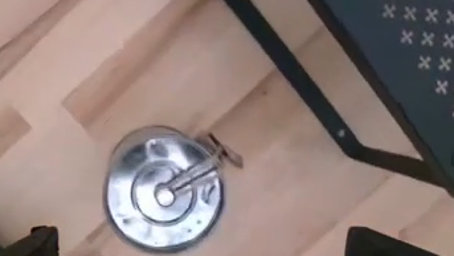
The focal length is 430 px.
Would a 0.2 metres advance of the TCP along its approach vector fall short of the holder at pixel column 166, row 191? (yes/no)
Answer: No
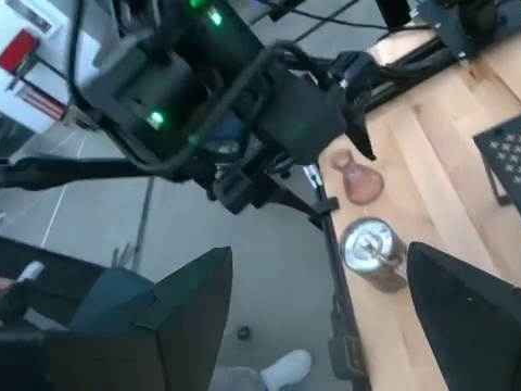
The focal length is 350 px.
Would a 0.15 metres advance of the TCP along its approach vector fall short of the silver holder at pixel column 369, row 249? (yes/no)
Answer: Yes
